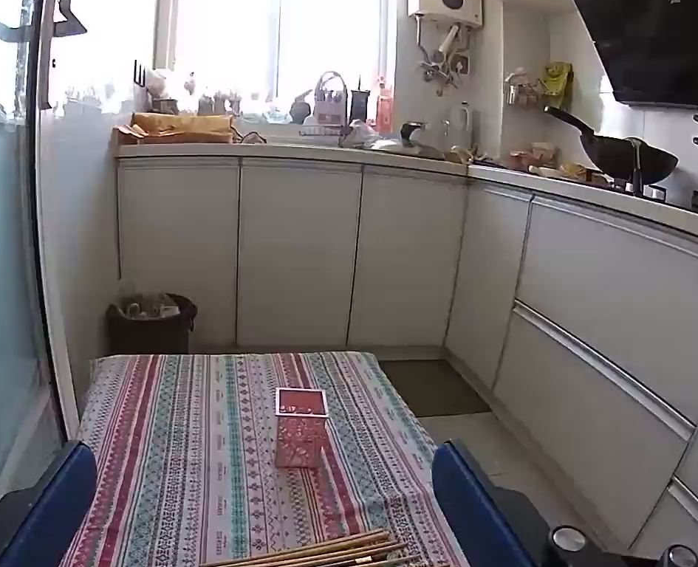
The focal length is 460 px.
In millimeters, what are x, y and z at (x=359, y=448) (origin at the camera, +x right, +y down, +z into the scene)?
(23, 267, 710)

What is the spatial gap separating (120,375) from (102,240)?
0.54m

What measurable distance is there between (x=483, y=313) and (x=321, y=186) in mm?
680

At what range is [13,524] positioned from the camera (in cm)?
6.4

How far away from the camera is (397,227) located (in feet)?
5.17

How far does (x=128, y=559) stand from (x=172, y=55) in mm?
2025

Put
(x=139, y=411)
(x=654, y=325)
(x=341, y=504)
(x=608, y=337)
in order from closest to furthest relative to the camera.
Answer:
1. (x=341, y=504)
2. (x=139, y=411)
3. (x=654, y=325)
4. (x=608, y=337)

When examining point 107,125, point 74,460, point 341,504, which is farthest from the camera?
point 107,125

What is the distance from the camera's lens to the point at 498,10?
5.578 ft

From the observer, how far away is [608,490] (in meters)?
0.86

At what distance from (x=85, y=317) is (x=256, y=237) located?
624 mm

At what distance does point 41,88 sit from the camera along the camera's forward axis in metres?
0.44

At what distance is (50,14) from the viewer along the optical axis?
1.369 feet

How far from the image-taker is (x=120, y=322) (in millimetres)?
1183

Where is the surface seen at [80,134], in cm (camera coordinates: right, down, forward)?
(-61.8, -37.3, 90.6)

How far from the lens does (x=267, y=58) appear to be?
6.305 feet

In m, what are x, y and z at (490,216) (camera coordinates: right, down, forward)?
(0.475, -0.225, 1.463)

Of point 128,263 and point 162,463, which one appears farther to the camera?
point 128,263

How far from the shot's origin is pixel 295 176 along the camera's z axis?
1.44 meters

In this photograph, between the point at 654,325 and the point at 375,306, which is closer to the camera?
the point at 654,325

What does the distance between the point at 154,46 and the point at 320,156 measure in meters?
1.07

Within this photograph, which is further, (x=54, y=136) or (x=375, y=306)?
(x=375, y=306)

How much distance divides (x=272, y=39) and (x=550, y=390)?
1.83 meters
